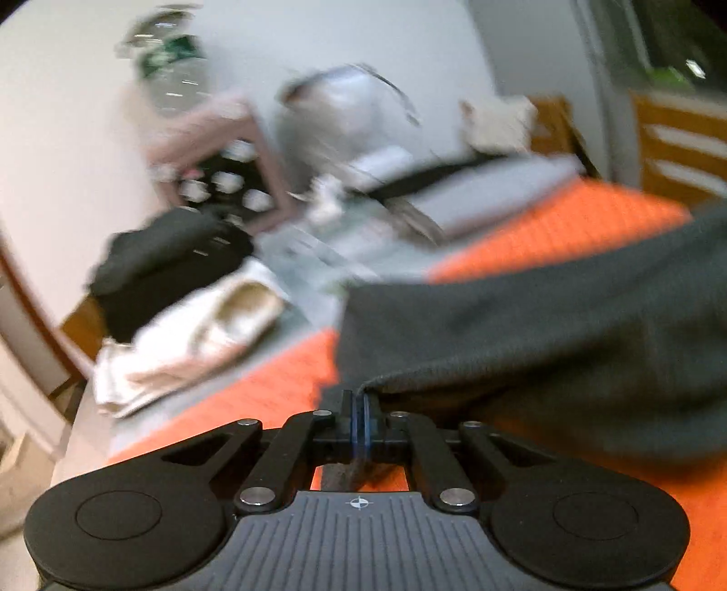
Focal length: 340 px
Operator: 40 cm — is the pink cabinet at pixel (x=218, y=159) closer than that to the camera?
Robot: Nope
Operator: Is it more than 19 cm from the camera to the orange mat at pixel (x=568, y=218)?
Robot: Yep
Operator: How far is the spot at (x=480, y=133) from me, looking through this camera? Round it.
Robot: Maybe 102 cm.
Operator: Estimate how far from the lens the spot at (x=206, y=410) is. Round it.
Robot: Its depth is about 31 cm.
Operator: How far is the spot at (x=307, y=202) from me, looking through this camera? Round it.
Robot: The spot at (x=307, y=202) sits about 79 cm away.
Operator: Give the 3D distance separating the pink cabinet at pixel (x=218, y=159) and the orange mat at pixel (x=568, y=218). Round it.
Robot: ~68 cm
